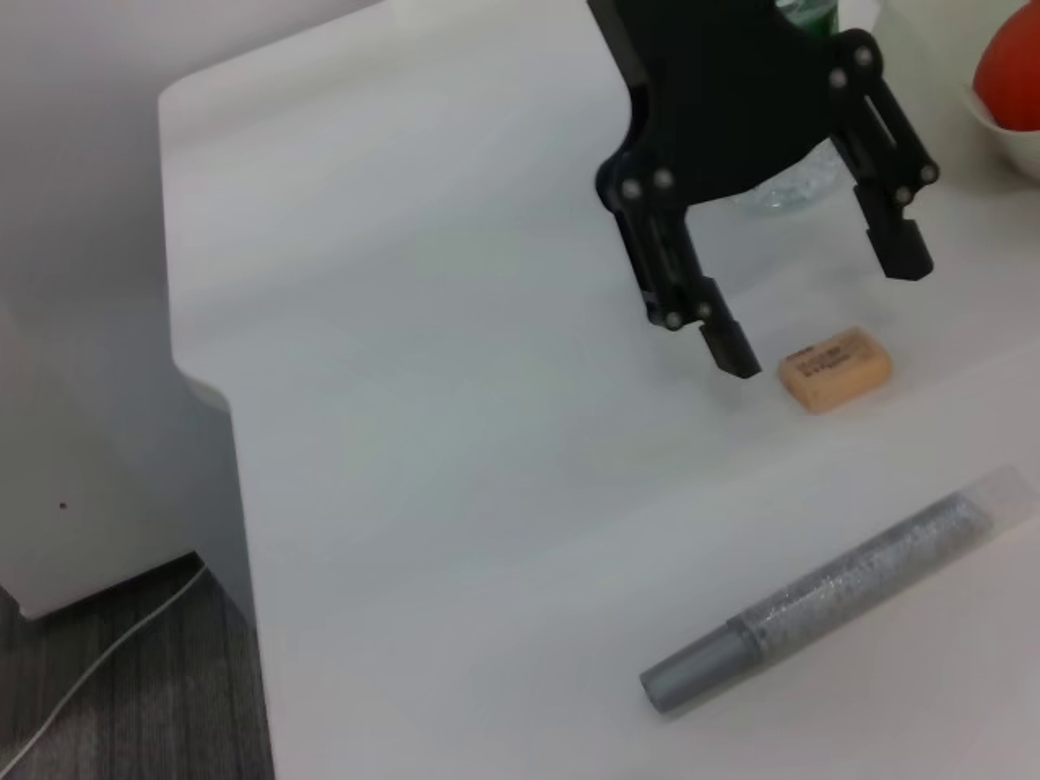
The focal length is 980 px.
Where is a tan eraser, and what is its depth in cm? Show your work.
Position in the image: (837, 366)
Edges: (789, 392), (884, 350)
Size in the image = sqrt((884 - 789)^2 + (392 - 350)^2) = 104 px
Physical size ≈ 3.5 cm
Distance from the camera = focal length * physical size / size in the image = 980 * 3.5 / 104 = 33.0 cm
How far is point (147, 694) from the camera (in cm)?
125.9
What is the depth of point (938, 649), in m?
0.269
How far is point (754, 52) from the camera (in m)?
0.290
